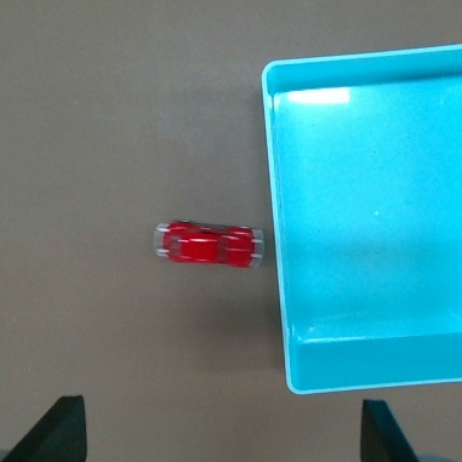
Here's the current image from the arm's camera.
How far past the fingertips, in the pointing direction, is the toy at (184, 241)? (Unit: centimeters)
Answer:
33.0 centimeters
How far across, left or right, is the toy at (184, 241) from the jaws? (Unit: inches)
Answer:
2.5 inches left
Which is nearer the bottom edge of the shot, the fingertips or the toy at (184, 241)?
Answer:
the fingertips
